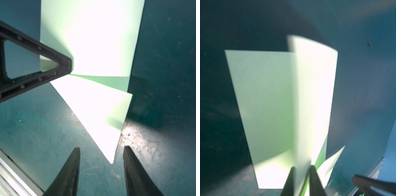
- wrist cam up-down from the tool axis to the paper plane located at column 267, row 101: Up by 49 mm
- lateral gap from the jaws to the paper plane located at column 267, row 101: Left by 27 mm
- the paper plane located at column 267, row 101 distance along gripper axis: 16 mm
